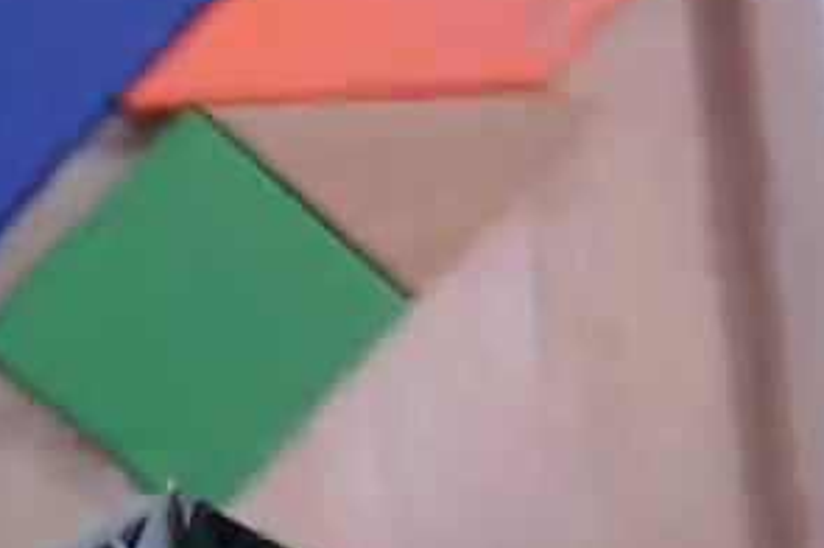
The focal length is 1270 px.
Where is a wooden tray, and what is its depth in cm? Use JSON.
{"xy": [822, 348], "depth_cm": 14.0}
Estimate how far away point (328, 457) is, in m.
0.140
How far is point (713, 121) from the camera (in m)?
0.139
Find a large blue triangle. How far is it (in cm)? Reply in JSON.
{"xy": [20, 37], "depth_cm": 13.7}
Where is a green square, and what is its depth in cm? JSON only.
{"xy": [188, 303], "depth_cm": 13.8}
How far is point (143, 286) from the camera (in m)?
0.138
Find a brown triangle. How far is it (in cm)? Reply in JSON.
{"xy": [412, 160], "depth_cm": 13.9}
